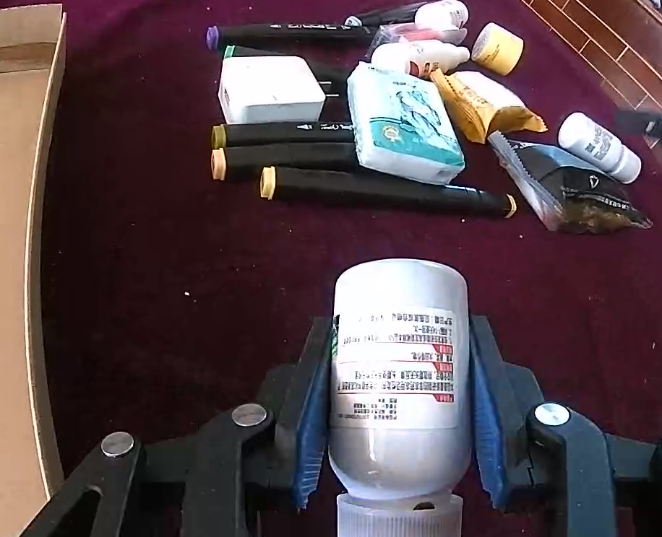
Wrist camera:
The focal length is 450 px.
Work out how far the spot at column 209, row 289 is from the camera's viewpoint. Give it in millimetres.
approx. 171 millimetres
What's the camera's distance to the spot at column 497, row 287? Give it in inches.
approx. 8.5 inches
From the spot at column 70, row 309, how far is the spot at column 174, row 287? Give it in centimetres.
approx. 4.4 centimetres
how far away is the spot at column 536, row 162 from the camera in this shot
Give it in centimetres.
approx. 23.1 centimetres
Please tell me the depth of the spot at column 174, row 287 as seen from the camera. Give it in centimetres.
approx. 16.7 centimetres
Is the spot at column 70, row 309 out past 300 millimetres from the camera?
no
